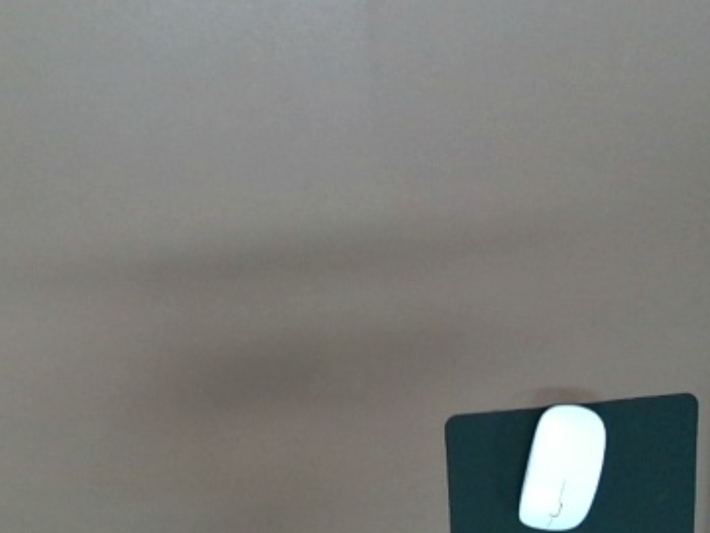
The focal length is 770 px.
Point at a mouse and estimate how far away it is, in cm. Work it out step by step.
Pixel: (567, 455)
Edge pixels: (528, 460), (599, 476)
Size in the image = sqrt((599 - 528)**2 + (476 - 460)**2) = 73 px
True size ~ 6.0 cm
Distance from the camera = focal length * true size / size in the image = 770 * 6.0 / 73 = 63.3 cm
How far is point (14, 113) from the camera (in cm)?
55.6
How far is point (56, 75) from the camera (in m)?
0.549
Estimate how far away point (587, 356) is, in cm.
60.7
